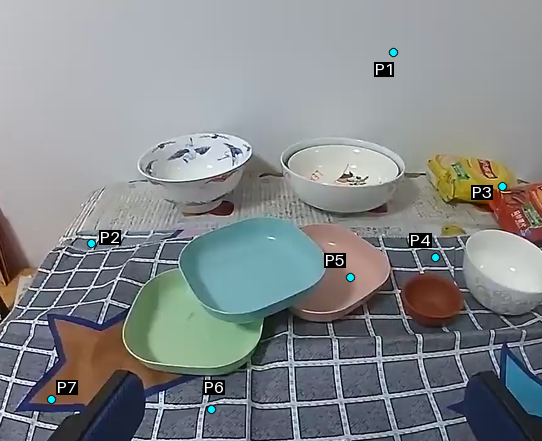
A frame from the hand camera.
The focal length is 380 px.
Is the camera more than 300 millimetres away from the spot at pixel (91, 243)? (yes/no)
Yes

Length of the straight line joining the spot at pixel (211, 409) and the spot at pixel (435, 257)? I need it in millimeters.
346

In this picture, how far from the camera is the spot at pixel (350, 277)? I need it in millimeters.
448

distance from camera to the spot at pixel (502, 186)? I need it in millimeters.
590

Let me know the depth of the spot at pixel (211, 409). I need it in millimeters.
302

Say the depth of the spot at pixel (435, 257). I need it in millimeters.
479

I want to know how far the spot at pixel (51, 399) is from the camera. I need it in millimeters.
300

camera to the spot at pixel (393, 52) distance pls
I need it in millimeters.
604

